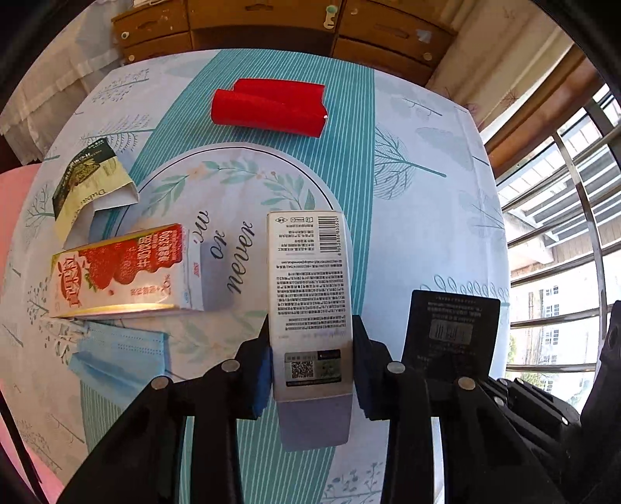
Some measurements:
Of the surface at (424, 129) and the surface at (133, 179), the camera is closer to the surface at (133, 179).
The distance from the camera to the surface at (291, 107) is 0.147 metres.
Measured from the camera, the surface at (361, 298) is 0.171 metres away.
